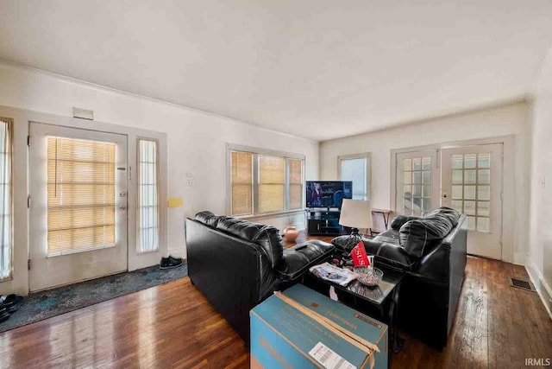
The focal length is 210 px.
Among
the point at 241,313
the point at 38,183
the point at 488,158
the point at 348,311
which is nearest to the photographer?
the point at 348,311

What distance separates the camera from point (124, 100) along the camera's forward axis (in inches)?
110

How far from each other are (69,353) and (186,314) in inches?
31.4

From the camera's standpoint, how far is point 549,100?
6.98 ft

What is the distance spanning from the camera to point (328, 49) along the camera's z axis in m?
1.92

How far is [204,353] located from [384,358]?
47.3 inches

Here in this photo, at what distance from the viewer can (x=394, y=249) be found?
1.69 m

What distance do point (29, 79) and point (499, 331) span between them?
16.7 feet

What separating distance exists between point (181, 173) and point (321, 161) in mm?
3815

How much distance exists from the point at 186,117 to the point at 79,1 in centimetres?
196

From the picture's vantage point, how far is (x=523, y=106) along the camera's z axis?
3084 mm

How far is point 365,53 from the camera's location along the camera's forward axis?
1968mm

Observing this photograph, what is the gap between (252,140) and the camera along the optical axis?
427 cm

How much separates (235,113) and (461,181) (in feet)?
13.5

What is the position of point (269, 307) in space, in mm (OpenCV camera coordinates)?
(-38, 727, 1227)

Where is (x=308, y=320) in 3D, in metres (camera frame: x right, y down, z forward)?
(0.17, 0.72, 1.10)

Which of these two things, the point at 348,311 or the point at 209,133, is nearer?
the point at 348,311

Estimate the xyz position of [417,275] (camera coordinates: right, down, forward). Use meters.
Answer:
(1.08, 0.69, 1.58)

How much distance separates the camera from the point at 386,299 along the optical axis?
138 cm

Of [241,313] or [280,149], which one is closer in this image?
[241,313]

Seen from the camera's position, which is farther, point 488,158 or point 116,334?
point 488,158

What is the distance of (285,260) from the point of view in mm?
1573

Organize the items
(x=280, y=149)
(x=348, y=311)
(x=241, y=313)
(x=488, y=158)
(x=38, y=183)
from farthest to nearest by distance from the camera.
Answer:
(x=280, y=149)
(x=488, y=158)
(x=38, y=183)
(x=241, y=313)
(x=348, y=311)
